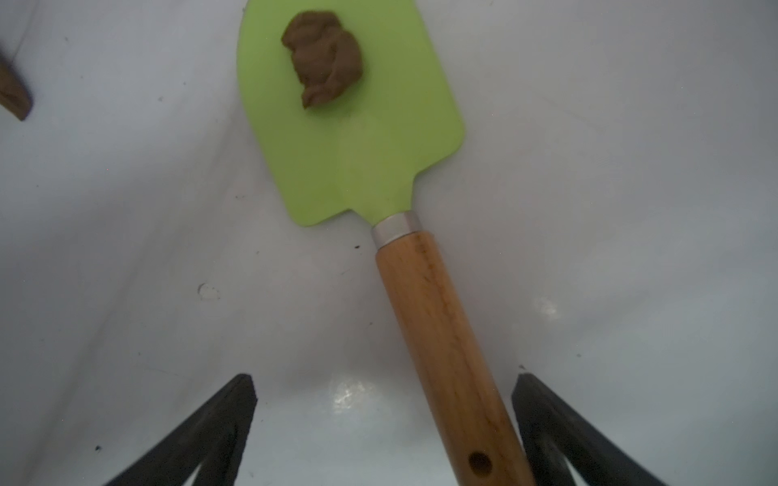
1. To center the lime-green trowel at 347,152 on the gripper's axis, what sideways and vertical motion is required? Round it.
Go 1 centimetre left and 7 centimetres up.
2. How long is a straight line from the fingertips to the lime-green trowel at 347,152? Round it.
8 centimetres away.
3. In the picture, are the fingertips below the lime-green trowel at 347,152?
Yes.
